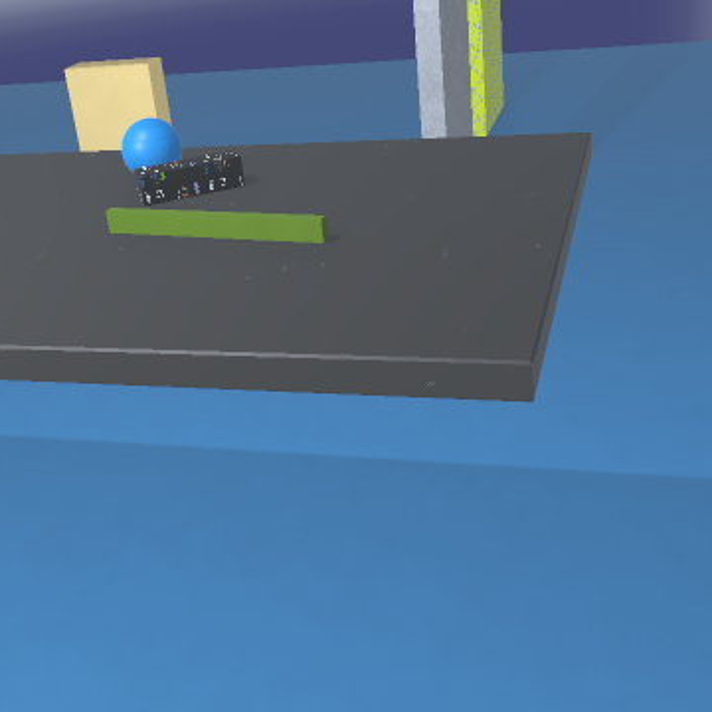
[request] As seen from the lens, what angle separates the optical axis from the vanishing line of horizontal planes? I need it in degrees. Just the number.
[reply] 25
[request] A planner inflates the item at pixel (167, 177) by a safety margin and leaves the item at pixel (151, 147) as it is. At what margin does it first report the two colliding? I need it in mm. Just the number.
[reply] 35
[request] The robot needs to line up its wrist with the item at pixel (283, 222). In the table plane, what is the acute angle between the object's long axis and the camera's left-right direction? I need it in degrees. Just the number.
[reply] 23
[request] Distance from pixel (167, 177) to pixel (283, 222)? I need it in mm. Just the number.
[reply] 206
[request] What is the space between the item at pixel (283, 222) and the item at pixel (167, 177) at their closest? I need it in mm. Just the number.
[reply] 70
